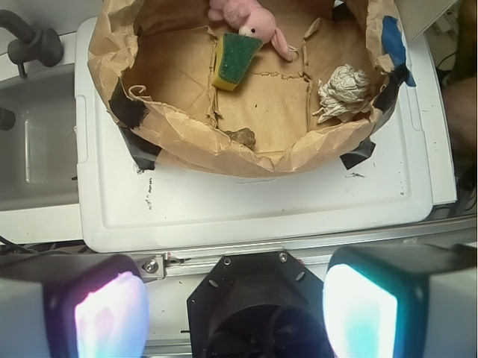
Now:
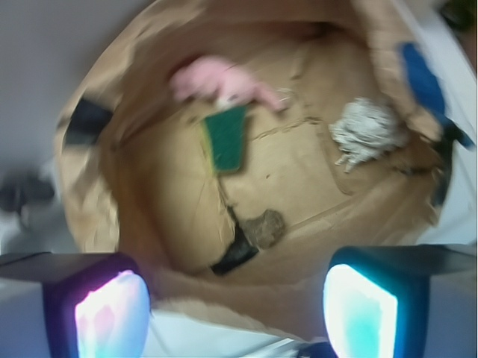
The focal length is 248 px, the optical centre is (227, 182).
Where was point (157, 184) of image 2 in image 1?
[162, 78]
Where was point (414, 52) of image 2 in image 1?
[394, 25]
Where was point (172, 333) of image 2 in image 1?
[120, 211]
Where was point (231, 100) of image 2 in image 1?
[252, 31]
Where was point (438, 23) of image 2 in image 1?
[427, 52]
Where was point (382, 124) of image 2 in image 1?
[357, 84]
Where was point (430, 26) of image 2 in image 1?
[419, 51]
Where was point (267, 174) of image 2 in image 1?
[256, 104]
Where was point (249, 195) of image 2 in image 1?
[235, 115]
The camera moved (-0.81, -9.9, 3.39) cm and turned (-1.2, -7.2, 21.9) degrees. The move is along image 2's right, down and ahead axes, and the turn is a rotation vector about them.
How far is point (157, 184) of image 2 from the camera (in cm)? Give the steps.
Match in image 1: (162, 78)
Lens distortion: small
Without the rotation = (162, 78) rotated by (1.2, 7.2, -21.9) degrees = (160, 101)
Parallax in y = 101 − 184 = -83 px
Pixels from centre = 101 − 182 = -81 px
Depth = (focal length × move down − pixels from centre × move ahead) / parallax = (248 × (-9.9) − (-81) × 3.39) / (-83) = (-2455.2 − (-274.59)) / (-83) = -2180.61 / (-83) = 26.3 cm
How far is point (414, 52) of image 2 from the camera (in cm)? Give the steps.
Match in image 1: (394, 25)
Lens distortion: too large to triangulate
Estimated depth ≈ 12.6 cm
